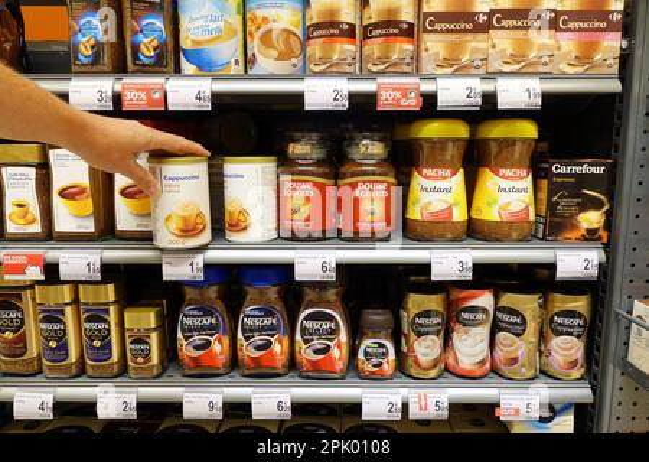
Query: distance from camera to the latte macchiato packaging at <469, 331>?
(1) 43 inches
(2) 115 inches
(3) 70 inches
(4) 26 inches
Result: (1) 43 inches
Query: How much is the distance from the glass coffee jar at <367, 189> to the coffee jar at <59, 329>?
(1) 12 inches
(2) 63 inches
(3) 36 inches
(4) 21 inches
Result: (4) 21 inches
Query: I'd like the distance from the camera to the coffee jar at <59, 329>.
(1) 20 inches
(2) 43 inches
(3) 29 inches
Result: (2) 43 inches
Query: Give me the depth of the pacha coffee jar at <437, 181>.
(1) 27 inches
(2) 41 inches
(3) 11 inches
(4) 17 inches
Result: (2) 41 inches
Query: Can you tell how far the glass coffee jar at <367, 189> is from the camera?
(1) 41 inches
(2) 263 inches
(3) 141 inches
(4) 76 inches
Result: (1) 41 inches
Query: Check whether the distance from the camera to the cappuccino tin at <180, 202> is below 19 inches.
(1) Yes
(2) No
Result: (2) No
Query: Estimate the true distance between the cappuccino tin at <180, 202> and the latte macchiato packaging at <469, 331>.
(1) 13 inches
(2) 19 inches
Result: (2) 19 inches
